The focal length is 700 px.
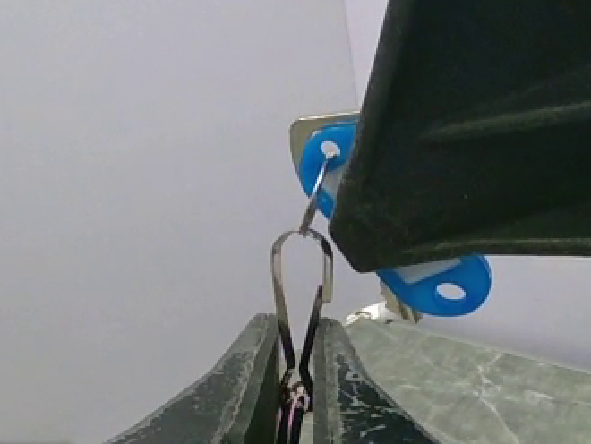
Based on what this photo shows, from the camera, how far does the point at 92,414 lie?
729 millimetres

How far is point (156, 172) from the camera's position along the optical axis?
74.1 centimetres

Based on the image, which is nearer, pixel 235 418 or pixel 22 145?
pixel 235 418

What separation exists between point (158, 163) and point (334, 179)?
0.63 metres

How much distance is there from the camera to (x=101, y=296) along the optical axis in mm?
718

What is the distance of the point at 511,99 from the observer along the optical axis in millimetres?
102

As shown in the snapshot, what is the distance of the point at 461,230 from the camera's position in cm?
12.2

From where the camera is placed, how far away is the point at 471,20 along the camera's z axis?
0.10 meters

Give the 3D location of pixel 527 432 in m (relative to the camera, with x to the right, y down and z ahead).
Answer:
(0.213, 0.193, 0.624)

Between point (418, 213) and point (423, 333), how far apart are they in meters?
0.76

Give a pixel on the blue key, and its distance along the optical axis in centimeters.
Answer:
(445, 285), 14.3 centimeters

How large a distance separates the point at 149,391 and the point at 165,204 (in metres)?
0.20

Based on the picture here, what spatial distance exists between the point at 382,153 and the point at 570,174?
0.03 metres

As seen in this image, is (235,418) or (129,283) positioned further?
(129,283)

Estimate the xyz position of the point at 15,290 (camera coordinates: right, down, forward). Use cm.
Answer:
(-26.1, 6.5, 66.3)

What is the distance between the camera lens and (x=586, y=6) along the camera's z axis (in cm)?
9.0

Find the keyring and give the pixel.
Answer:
[296, 289]

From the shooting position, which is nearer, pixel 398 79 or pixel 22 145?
pixel 398 79

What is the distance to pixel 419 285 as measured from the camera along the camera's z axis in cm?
14.4
